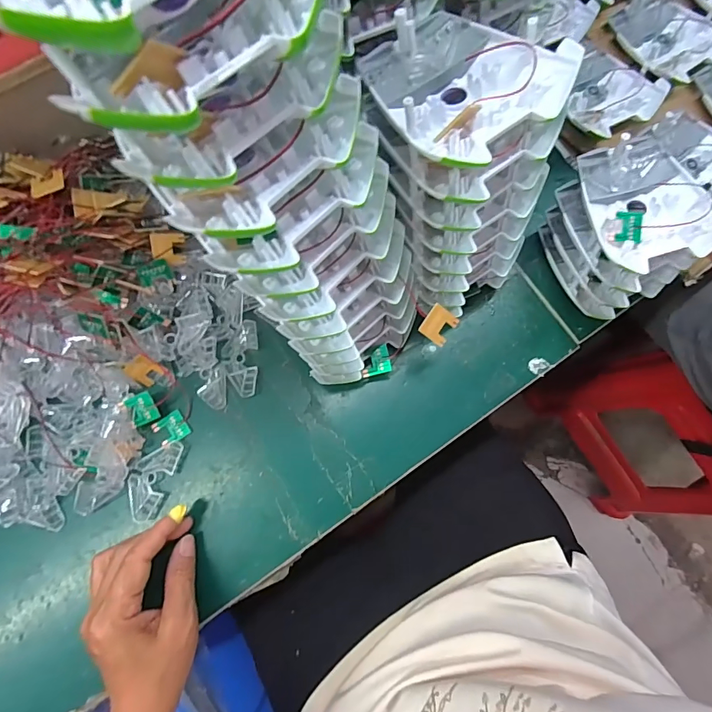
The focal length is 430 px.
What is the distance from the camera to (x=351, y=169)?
0.746 ft

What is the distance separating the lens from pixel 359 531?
1.699 ft

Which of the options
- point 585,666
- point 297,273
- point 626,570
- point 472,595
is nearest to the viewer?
point 297,273

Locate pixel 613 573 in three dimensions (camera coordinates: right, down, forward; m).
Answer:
(0.642, 0.540, 1.008)

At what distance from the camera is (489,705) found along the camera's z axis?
0.277 m

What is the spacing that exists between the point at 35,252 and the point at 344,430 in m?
0.276

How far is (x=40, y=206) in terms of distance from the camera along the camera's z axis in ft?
1.176

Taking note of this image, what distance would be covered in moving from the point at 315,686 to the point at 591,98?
664 mm

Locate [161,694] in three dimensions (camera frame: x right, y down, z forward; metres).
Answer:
(-0.129, 0.226, 0.295)

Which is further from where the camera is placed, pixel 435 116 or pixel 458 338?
pixel 458 338

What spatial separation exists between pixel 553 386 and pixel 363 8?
0.932m

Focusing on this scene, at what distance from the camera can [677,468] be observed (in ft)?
3.487

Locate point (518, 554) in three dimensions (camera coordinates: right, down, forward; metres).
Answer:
(0.174, 0.211, 0.439)

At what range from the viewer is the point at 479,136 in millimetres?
231

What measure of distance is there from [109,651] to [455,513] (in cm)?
37.5

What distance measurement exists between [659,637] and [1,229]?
1.395m

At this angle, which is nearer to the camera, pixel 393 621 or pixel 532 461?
pixel 393 621

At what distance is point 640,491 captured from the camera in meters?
0.875

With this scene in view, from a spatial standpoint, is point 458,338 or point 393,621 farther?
point 393,621

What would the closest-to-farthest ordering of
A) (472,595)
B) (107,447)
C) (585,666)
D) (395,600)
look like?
(585,666)
(107,447)
(472,595)
(395,600)

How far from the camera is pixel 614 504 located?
3.218 feet

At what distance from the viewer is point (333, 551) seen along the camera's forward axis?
0.502 metres

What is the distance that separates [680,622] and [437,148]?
1294 millimetres
